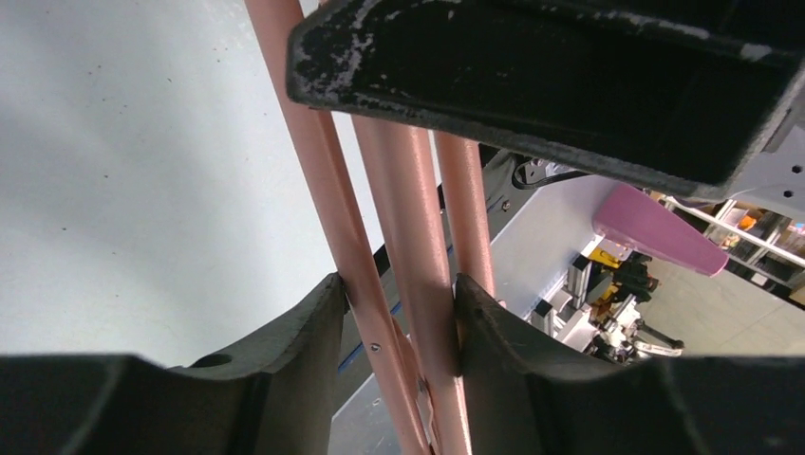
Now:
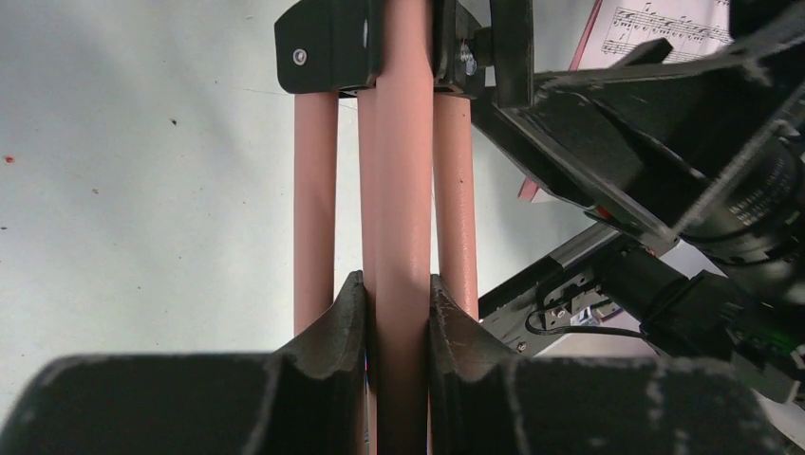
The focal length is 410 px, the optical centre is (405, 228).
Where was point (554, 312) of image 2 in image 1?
[534, 162]
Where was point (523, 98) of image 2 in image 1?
moved
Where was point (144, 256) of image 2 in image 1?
[52, 184]
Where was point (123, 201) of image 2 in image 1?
out of view
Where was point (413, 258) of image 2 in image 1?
moved
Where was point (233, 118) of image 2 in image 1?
out of view
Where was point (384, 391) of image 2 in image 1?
moved
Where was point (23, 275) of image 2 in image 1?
out of view
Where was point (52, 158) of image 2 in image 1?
out of view
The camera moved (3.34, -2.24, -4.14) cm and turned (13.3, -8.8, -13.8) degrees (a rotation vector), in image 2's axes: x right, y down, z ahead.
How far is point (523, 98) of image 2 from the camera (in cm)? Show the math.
In image 1: it moved, so can't triangulate
Estimated depth ~ 10.4 cm
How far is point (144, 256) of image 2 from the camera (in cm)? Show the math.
In image 1: (52, 184)
Lens distortion: small
With the camera's turn undone = (52, 184) rotated by (-13.3, 8.8, 13.8) degrees = (161, 212)
Disparity in y = 212 - 256 = -44 px
Pixels from centre = 212 - 228 = -16 px
Depth = (focal length * move down - pixels from centre * move ahead) / disparity = (410 * (-2.24) - (-16) * (-4.14)) / (-44) = (-918.4 - 66.24) / (-44) = -984.64 / (-44) = 22.4 cm
